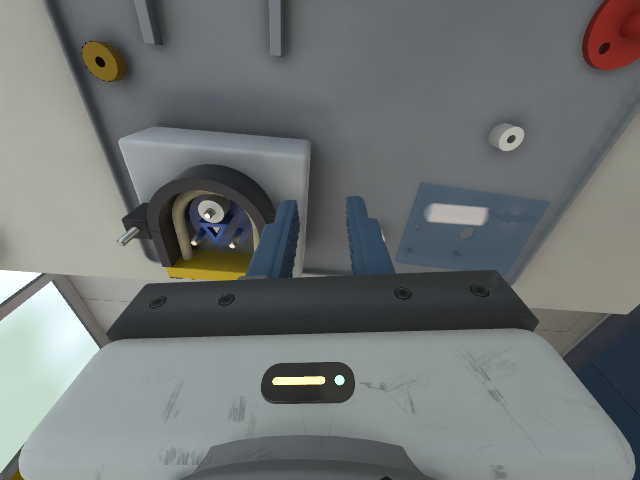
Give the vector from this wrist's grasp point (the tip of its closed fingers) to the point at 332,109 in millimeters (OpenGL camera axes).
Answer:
(9, 92, -50)

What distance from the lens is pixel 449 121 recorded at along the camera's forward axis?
8.51 inches

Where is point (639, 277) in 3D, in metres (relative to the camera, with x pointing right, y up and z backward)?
(0.400, -0.047, -0.316)

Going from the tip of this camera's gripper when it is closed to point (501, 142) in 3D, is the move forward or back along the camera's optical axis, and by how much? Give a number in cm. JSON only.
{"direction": "forward", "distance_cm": 4.7}

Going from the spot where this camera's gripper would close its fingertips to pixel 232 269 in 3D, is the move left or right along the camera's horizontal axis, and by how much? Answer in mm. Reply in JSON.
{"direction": "left", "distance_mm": 77}

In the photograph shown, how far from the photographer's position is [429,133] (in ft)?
0.728

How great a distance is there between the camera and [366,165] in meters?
0.239

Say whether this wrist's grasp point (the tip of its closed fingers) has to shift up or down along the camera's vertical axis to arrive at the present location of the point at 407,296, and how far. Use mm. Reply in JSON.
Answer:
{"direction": "down", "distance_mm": 34}

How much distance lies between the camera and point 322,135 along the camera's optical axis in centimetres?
22.5

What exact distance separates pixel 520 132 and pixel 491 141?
2.0cm

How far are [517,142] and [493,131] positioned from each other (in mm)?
21

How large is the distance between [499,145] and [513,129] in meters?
0.014

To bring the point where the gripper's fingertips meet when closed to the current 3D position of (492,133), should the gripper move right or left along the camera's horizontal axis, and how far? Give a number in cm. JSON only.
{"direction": "right", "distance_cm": 14.7}

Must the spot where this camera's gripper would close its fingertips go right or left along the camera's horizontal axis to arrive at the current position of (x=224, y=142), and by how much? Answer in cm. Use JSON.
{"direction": "left", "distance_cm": 7.6}

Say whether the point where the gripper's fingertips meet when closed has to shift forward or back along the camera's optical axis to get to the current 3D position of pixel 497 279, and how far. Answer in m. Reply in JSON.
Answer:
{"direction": "back", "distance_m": 0.091}

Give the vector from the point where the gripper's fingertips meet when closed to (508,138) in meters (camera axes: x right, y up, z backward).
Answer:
(0.160, 0.069, -0.053)

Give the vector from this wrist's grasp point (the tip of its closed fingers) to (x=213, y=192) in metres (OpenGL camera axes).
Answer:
(-0.074, 0.014, -0.010)

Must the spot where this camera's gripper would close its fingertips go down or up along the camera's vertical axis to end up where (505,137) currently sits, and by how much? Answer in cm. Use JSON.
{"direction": "up", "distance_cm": 6.6}

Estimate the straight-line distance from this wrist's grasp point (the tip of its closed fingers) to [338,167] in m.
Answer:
0.095

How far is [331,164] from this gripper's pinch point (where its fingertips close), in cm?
9.4
